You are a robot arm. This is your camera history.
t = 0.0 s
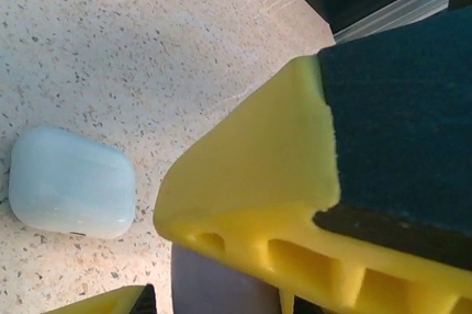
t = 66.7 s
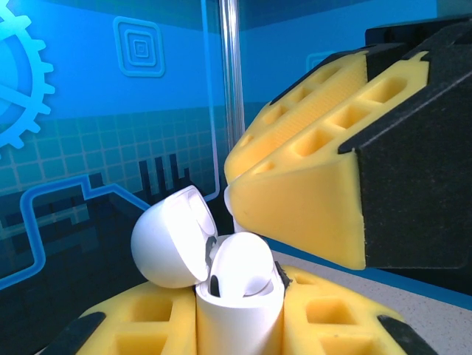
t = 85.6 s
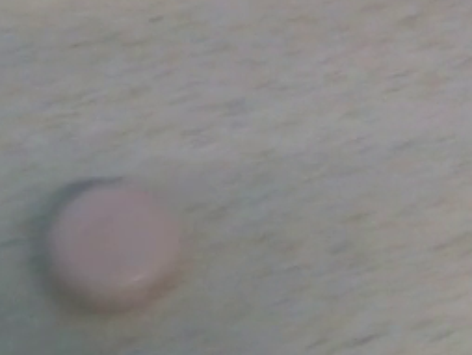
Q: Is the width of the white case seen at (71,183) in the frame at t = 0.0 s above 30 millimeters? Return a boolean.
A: true
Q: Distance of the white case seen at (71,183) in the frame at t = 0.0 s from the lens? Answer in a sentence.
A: The white case seen at (71,183) in the frame at t = 0.0 s sits 176 millimeters from the camera.
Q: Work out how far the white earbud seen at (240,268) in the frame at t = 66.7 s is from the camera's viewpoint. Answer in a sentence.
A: The z-distance from the camera to the white earbud seen at (240,268) in the frame at t = 66.7 s is 77 millimeters.
